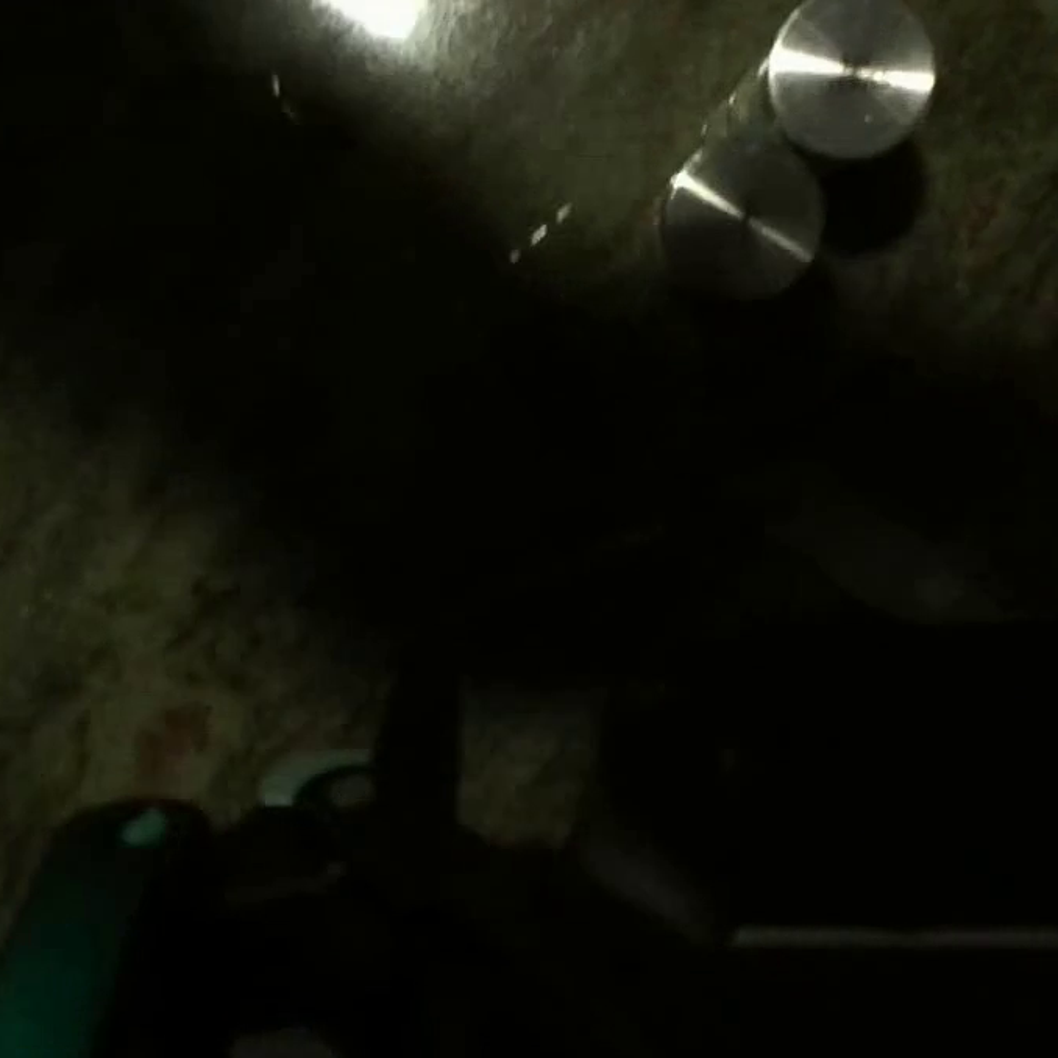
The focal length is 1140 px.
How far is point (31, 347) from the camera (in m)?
0.413
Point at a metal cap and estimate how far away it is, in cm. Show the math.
Position in the image: (855, 52)
Edge pixels: (768, 79), (935, 79)
Size in pixels = 935 - 768 = 167 px
Actual size ~ 4.3 cm
Depth = focal length * actual size / size in pixels = 1140 * 4.3 / 167 = 29.4 cm
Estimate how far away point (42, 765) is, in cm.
45.5
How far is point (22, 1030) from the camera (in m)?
0.084
